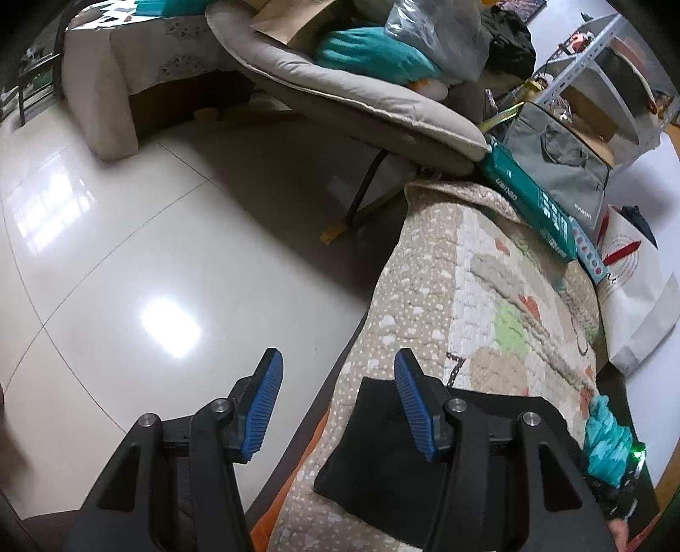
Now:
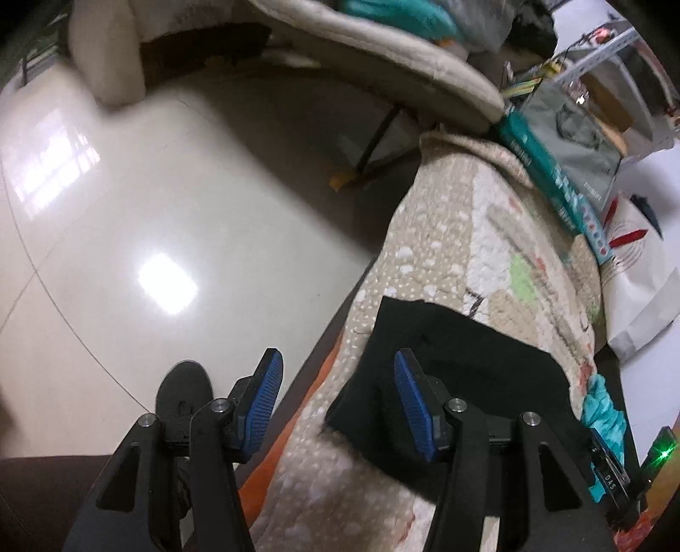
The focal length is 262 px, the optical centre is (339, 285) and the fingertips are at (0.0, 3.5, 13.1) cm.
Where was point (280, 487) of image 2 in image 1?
[280, 536]
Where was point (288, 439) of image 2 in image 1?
[285, 497]
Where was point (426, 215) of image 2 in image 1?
[409, 279]
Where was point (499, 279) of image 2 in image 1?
[483, 335]
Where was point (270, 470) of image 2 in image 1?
[271, 522]
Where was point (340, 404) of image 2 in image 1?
[330, 469]
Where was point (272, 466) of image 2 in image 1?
[273, 519]
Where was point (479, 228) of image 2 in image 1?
[462, 285]
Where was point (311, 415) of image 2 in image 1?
[304, 477]
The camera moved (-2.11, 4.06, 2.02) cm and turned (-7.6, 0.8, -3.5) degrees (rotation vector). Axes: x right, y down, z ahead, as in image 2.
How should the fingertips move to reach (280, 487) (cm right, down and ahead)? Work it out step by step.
In image 1: (280, 536)
Lens distortion: too large to triangulate
Depth by eye ≈ 13.9 cm
Right of the camera ≈ -4.1 cm
Down from the camera ≈ 14.1 cm
From the fingertips = (right, down, depth) - fingertips = (-4.1, 14.1, 13.9) - (0.0, 3.5, 13.1) = (-4.1, 10.6, 0.8) cm
Between the fingers? no
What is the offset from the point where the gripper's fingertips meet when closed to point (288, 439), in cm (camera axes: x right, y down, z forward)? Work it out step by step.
In image 1: (285, 497)
Lens distortion: too large to triangulate
Depth by eye ≈ 16.8 cm
Right of the camera ≈ -3.8 cm
Down from the camera ≈ 11.5 cm
From the fingertips = (right, down, depth) - fingertips = (-3.8, 11.5, 16.8) - (0.0, 3.5, 13.1) = (-3.8, 8.0, 3.7) cm
Between the fingers? no
